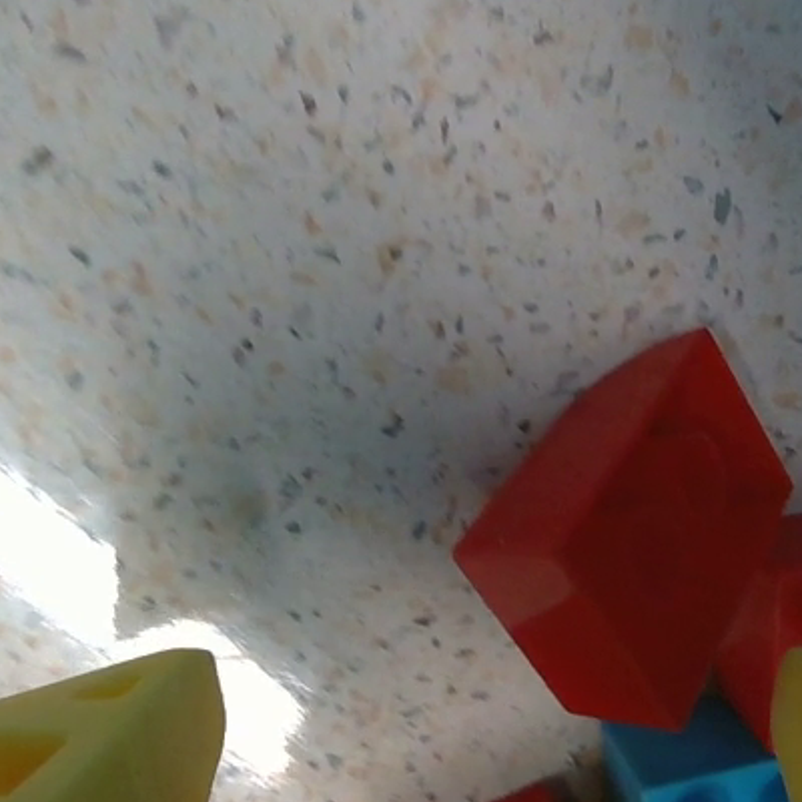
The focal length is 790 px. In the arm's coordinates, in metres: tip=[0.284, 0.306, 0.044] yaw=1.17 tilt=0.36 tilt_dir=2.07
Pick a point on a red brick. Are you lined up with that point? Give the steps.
Red brick: at (628, 530)
Where the gripper would land: (447, 576)
Offset right in the picture ≈ 0.018 m
Offset up in the picture ≈ 0.016 m
Picture right, in the arm's axes = (cos(yaw), sin(yaw)) = (cos(1.17), sin(1.17)) = (0.390, 0.921)
Picture up, in the arm's axes = (-sin(yaw), cos(yaw)) = (-0.921, 0.390)
Move = offset right × picture right + offset up × picture up = 0.018 × (0.390, 0.921) + 0.016 × (-0.921, 0.390) = (-0.008, 0.023) m
New position = tip + move = (0.284, 0.306) + (-0.008, 0.023) = (0.276, 0.329) m
Distance to move = √((-0.008)² + 0.023²) = 0.024 m
Lined up (within 0.02 m)? 0.024 ≥ 0.02, so no
